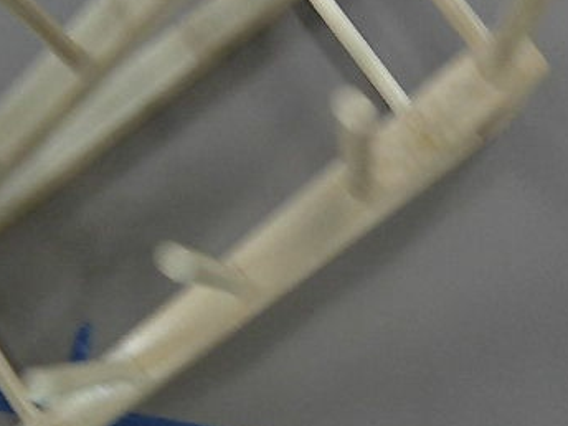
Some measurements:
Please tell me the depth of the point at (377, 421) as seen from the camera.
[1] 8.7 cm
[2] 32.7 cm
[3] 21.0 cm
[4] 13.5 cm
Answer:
[2]
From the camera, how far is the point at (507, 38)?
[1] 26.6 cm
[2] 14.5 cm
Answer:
[1]
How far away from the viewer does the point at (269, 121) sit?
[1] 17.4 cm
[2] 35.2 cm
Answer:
[2]
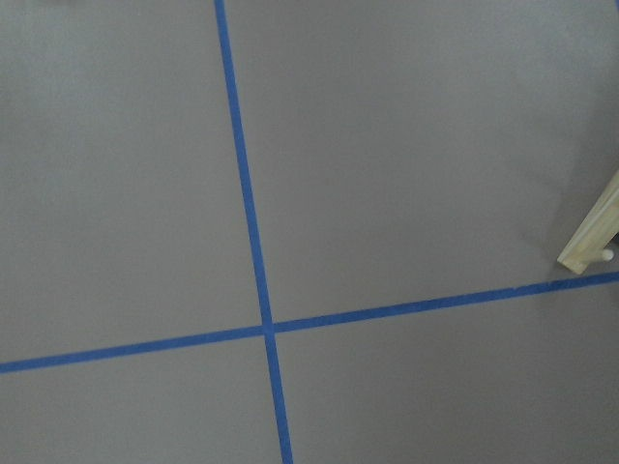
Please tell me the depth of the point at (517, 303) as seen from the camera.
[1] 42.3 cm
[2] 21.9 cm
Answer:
[1]
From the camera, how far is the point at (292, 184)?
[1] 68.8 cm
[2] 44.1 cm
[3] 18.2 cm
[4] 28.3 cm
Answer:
[2]
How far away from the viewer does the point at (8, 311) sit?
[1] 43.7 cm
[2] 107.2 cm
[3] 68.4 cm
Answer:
[1]
